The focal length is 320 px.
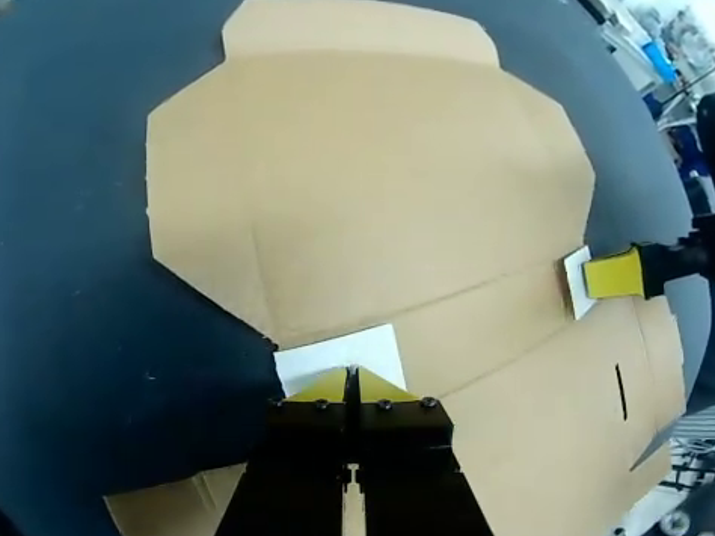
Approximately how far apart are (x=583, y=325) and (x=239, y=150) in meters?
0.207

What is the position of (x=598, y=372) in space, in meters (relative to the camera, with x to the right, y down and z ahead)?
(0.155, 0.068, 0.153)

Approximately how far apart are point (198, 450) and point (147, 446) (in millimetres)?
21

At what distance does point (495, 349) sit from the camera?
0.438 feet

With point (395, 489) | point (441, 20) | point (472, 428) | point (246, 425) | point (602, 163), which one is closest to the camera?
point (395, 489)

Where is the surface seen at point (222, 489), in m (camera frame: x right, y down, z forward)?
(-0.050, 0.084, 0.090)

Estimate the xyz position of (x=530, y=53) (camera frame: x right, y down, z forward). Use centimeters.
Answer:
(16.6, -20.2, 21.8)

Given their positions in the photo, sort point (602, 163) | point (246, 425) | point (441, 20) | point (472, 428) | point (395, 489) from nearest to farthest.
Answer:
1. point (395, 489)
2. point (246, 425)
3. point (472, 428)
4. point (441, 20)
5. point (602, 163)

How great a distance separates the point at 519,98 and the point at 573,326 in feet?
0.518

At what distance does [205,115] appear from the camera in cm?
11.6

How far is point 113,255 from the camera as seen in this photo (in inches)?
3.85

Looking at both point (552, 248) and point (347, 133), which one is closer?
point (347, 133)

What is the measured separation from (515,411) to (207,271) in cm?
15.0

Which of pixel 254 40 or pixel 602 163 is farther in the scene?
pixel 602 163

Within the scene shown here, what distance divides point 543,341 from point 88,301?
8.32 inches

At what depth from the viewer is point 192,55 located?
0.409ft

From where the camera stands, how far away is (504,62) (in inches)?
7.70

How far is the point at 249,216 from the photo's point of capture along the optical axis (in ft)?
0.371

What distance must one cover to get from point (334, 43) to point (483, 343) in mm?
174

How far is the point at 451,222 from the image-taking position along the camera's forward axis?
0.139 m

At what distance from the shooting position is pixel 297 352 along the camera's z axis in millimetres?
109

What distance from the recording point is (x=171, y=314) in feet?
0.331

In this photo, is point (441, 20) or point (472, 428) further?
point (441, 20)
